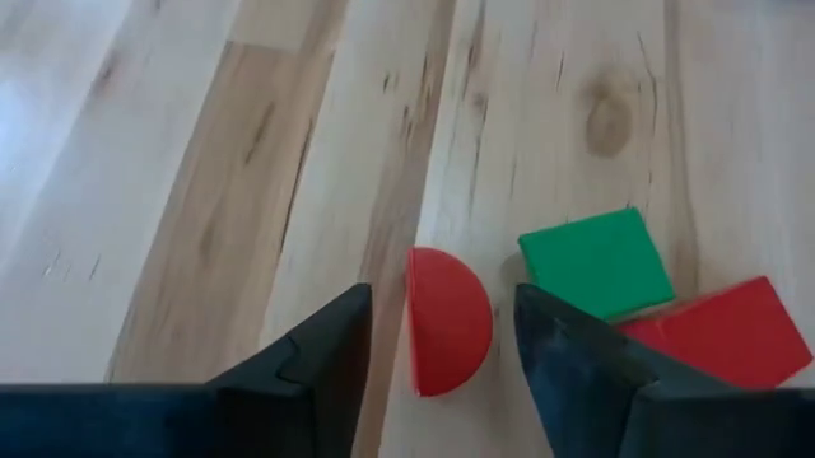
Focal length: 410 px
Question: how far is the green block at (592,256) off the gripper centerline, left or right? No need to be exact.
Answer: 4cm right.

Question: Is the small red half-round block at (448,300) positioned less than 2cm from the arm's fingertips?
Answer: Yes.

